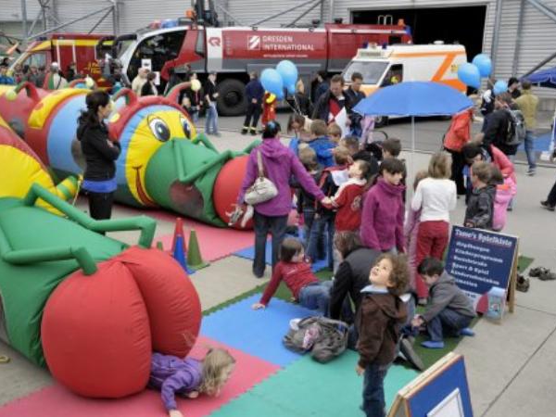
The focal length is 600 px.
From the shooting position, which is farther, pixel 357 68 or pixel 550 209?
pixel 357 68

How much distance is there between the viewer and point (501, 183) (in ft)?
21.5

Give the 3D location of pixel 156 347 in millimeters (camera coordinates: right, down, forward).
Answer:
(-922, 1048, 4483)

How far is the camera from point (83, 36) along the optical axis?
85.5 feet

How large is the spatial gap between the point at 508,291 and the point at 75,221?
432cm

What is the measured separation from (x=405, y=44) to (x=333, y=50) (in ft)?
8.81

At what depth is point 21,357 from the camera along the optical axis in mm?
5049

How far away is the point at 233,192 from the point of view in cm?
825

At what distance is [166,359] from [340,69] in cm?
1965

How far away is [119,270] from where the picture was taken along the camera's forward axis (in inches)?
170

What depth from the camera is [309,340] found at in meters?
5.22

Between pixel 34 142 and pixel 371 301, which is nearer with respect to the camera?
pixel 371 301

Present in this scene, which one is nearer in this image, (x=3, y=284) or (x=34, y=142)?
(x=3, y=284)

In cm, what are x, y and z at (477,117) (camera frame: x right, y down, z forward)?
(695, -318, 2103)

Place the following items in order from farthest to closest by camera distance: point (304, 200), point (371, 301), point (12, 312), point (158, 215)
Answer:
point (158, 215) → point (304, 200) → point (12, 312) → point (371, 301)

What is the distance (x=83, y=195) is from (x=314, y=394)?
7.05m

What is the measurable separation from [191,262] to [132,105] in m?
3.12

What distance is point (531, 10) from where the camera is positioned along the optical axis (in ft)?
72.2

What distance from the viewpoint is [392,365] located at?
504 cm

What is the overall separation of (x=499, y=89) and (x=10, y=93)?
31.1ft

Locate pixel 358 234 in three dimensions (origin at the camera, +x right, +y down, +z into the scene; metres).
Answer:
(0.80, 0.26, 6.00)

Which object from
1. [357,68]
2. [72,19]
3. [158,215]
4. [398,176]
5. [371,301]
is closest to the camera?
[371,301]

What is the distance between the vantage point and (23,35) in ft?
120
